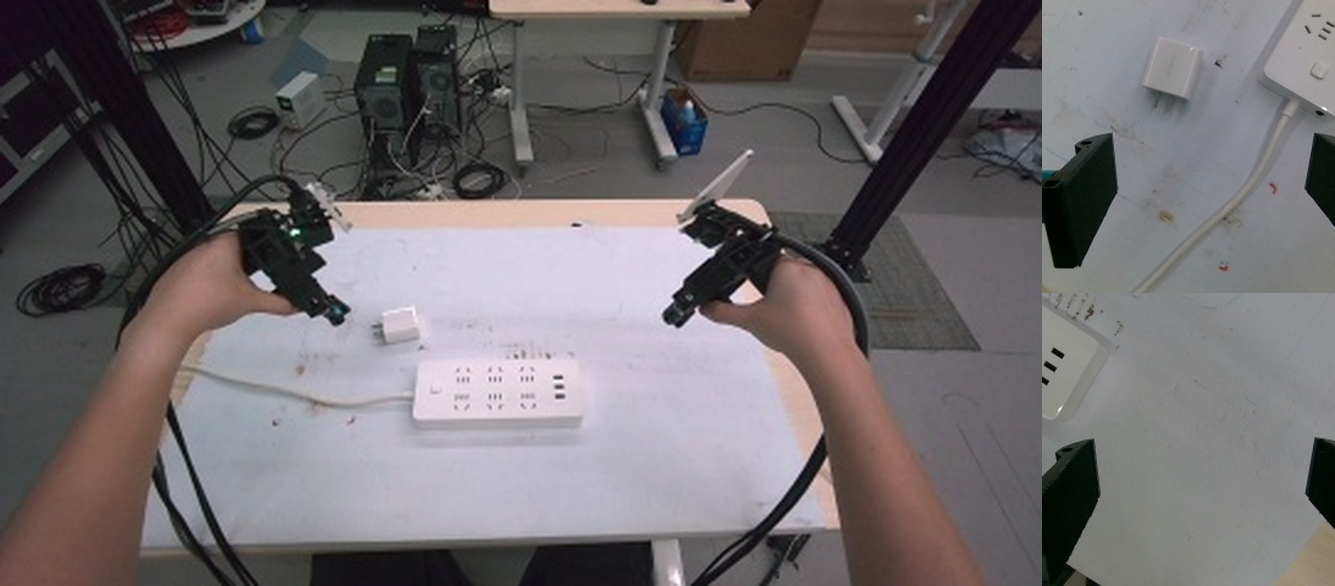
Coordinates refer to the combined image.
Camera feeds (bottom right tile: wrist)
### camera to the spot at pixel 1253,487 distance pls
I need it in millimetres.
269

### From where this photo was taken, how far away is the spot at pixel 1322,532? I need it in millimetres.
274

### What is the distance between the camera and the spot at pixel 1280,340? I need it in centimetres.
25.9

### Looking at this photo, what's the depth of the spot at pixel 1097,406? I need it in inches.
10.4

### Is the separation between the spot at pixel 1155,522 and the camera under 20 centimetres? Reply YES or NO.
NO.

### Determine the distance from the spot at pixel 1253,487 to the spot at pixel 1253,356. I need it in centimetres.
12.9

